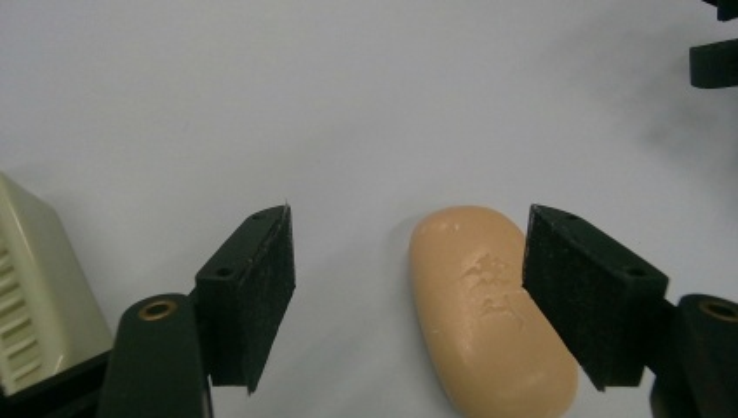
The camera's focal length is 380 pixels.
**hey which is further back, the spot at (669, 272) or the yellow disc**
I can't see the yellow disc here.

**quick check: the spot at (281, 54) or the spot at (70, 375) closer to cam?**
the spot at (70, 375)

**So how far is the soap near (493, 314) from the spot at (284, 337)?**
3.3 inches

